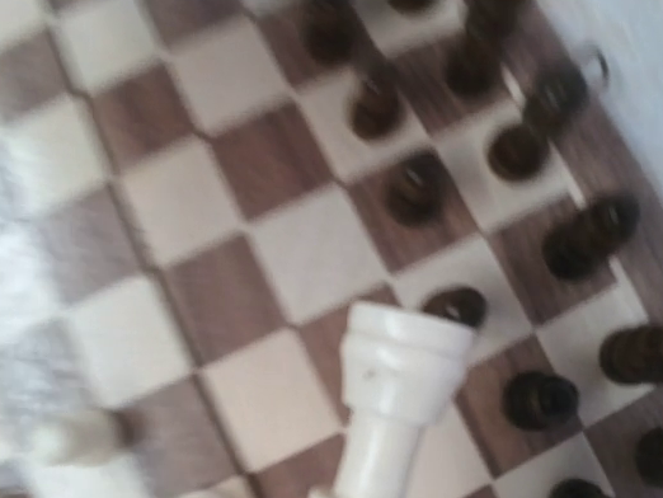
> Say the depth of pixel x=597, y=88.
Approximately 8.5 in
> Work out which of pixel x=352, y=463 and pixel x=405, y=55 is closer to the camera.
Pixel x=352, y=463
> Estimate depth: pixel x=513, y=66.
Approximately 7.5 in
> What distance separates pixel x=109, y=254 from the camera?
Approximately 7.1 in
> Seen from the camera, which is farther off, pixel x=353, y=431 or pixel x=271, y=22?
Pixel x=271, y=22
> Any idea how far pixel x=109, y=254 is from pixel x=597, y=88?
Approximately 6.8 in
